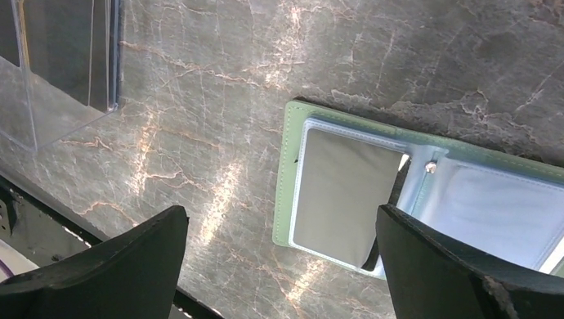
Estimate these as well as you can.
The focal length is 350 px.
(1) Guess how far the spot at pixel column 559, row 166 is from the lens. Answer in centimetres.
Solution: Roughly 15.4 cm from the viewpoint.
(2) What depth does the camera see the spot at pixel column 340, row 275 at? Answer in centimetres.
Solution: It's 23.9 cm away.
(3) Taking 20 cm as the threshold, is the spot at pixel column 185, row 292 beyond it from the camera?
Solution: yes
